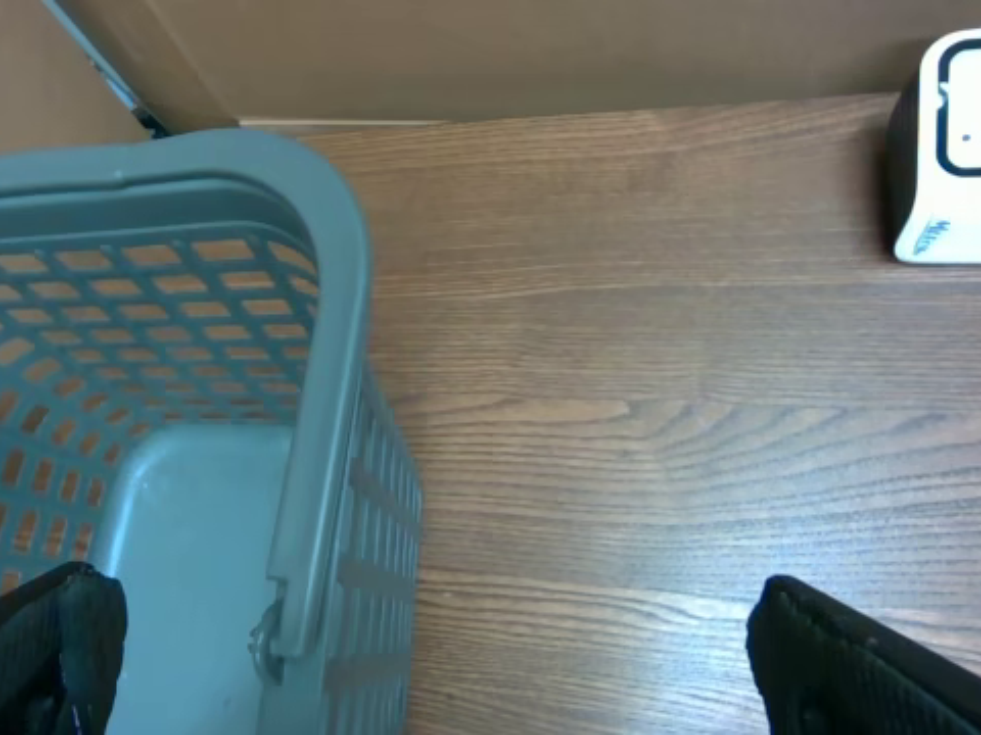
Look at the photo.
depth at the grey basket near <74, 388> - 421 millimetres
the grey basket near <74, 388> left-right relation to gripper - left
